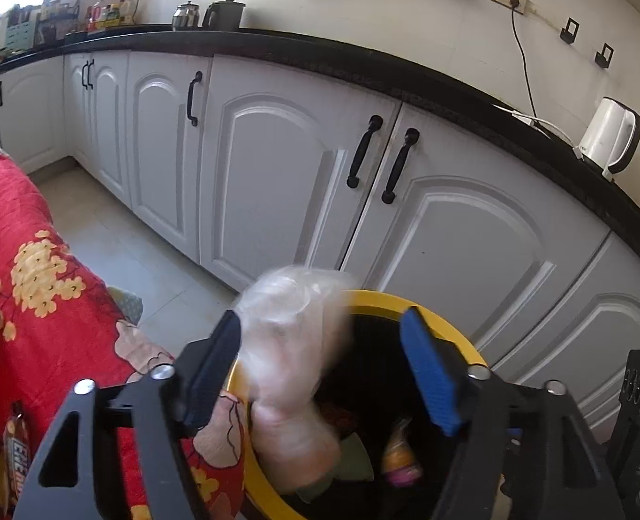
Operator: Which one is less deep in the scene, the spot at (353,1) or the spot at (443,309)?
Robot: The spot at (443,309)
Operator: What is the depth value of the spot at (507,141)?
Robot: ~30.3 centimeters
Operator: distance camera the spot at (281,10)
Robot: ~80.0 centimeters
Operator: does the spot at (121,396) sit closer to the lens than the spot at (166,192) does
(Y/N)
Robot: Y
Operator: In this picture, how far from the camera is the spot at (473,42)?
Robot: ~60.5 centimeters
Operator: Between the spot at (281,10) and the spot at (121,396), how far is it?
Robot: ~124.7 centimeters
